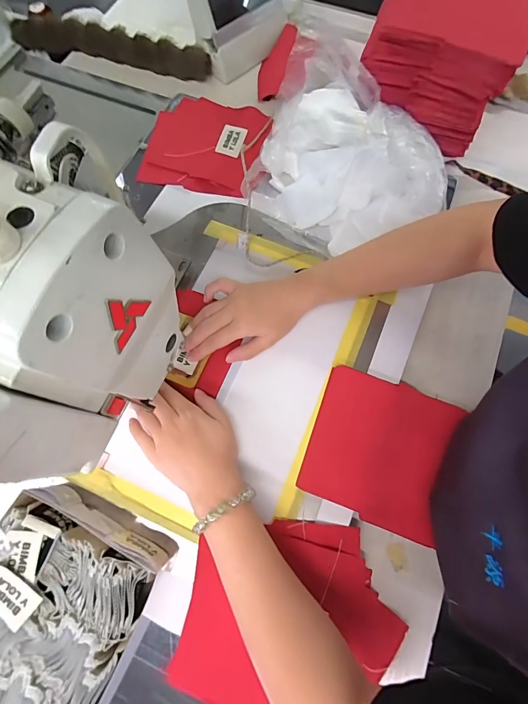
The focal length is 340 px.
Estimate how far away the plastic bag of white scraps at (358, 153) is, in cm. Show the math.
Edge pixels: (295, 39), (446, 205)
Physical span ≈ 27.5 cm
Span in the image = √((446 - 295)² + (205 - 39)²) = 224 px
Distance = focal length · physical span / span in the image = 340 · 27.5 / 224 = 41.7 cm
